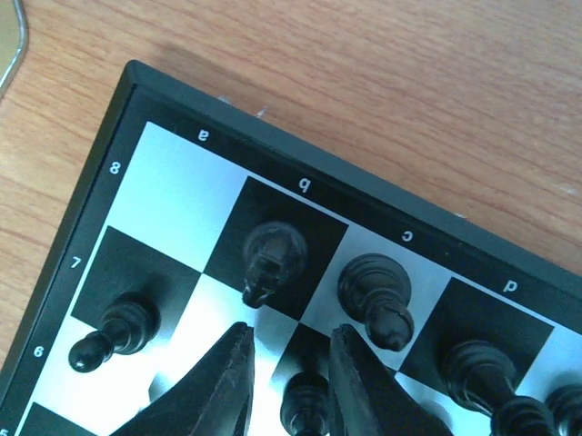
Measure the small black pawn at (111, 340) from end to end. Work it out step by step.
Real span ~ 2.5 cm
Endpoints: (80, 372), (148, 303)
Span in the image = sqrt((148 - 80)**2 + (372 - 303)**2) = 97 px
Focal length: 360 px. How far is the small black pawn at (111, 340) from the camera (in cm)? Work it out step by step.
Distance = focal length * real span / span in the image = 360 * 2.5 / 97 = 9.3 cm
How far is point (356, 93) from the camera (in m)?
0.111
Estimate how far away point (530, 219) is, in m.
0.111
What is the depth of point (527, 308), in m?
0.097
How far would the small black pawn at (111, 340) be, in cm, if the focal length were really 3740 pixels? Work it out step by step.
Distance = focal length * real span / span in the image = 3740 * 2.5 / 97 = 96.4 cm
